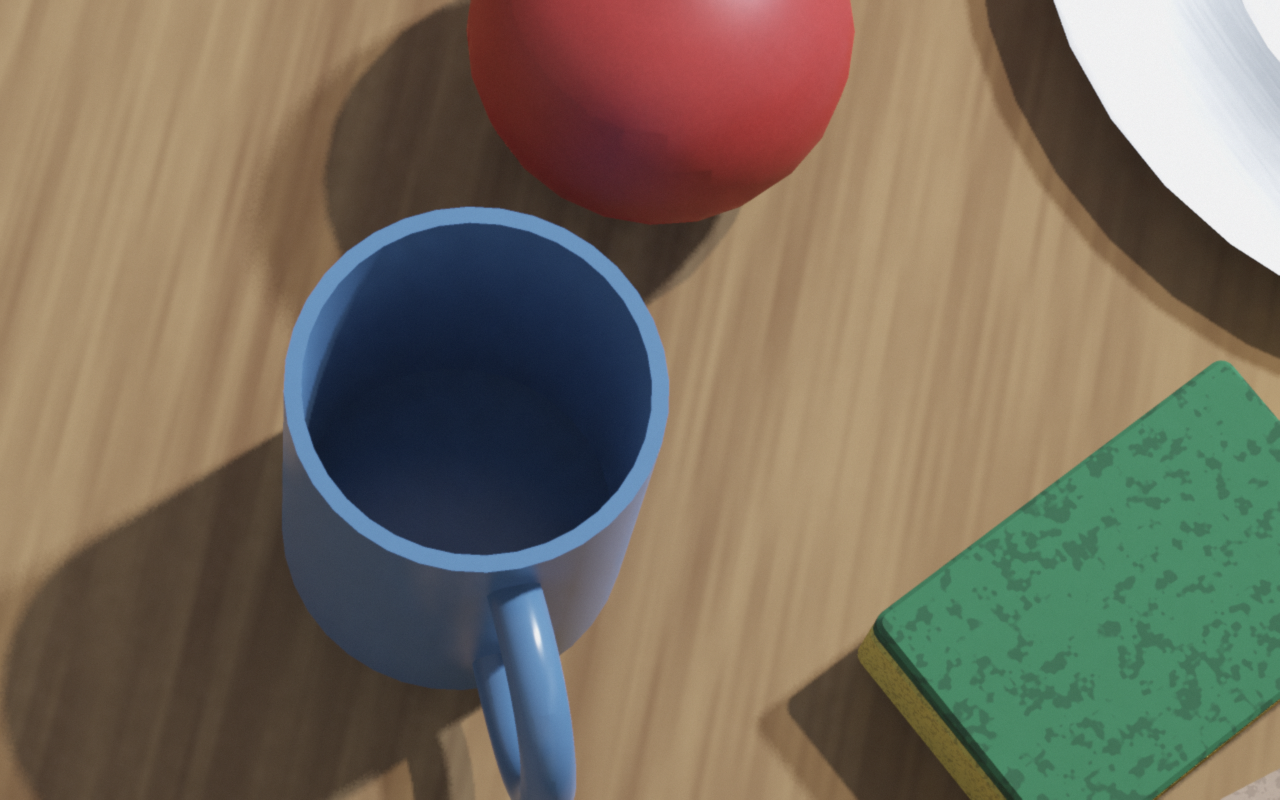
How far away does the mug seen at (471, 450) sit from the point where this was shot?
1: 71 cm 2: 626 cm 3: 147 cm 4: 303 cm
1: 71 cm
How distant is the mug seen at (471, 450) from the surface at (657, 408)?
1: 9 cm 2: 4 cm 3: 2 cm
1: 9 cm
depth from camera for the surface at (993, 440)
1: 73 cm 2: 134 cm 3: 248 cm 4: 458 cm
1: 73 cm
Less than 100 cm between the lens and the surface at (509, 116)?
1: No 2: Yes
2: Yes
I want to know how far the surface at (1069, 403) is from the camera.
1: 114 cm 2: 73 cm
2: 73 cm
